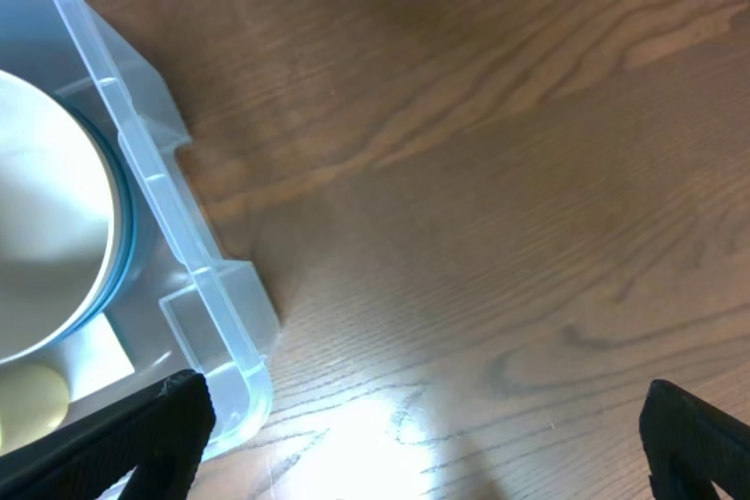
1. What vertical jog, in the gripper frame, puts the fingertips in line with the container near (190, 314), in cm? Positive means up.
-12
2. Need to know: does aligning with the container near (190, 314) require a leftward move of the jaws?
yes
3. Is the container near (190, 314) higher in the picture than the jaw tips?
yes
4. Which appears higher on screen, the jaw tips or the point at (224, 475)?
the jaw tips
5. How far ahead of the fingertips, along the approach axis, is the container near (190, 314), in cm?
22
